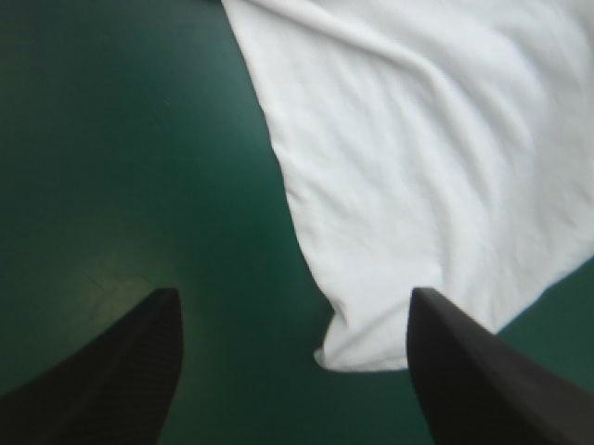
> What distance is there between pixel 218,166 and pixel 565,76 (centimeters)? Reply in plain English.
It comes to 20.1 cm.
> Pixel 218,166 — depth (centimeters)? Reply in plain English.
Its depth is about 26.1 cm.
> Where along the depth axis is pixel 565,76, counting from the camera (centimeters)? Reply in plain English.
It's about 25.9 cm away.
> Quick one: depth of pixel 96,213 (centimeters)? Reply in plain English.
About 26.4 cm from the camera.
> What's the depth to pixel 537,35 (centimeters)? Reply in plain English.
I'd say 25.7 cm.
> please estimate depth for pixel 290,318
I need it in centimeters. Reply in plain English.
26.7 cm from the camera.
